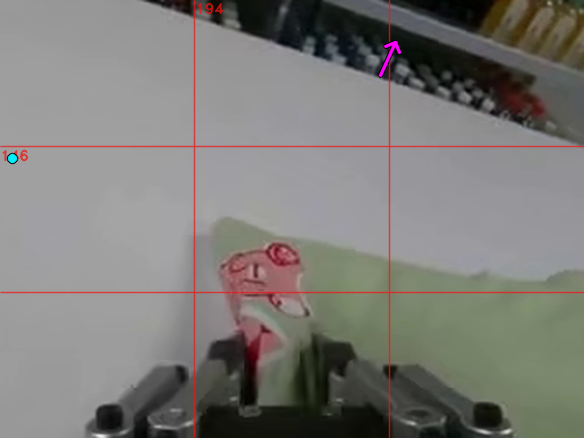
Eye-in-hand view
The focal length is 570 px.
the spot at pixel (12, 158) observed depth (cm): 27.2
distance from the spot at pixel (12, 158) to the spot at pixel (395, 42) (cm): 144.2
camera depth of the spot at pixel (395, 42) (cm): 157.7
